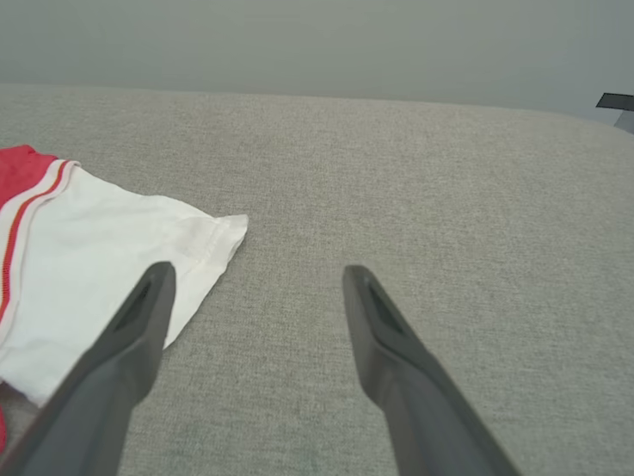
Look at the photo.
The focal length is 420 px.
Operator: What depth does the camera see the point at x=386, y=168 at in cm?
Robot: Approximately 29.5 cm.
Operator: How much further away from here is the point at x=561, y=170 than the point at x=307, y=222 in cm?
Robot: Around 7.7 cm, I think.
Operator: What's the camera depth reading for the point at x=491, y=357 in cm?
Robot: Estimated at 20.2 cm.
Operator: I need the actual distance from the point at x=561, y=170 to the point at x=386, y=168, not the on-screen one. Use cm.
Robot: Around 12.5 cm, point to point.
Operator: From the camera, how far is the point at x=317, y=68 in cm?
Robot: It's about 55.1 cm away.
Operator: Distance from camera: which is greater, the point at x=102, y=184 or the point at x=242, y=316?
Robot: The point at x=102, y=184 is deeper.
